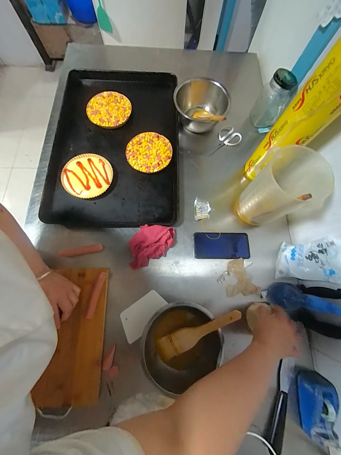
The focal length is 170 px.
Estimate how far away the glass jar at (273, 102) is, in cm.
55.5
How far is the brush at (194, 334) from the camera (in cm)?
39.8
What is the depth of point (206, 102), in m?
0.524
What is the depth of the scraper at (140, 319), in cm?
44.7
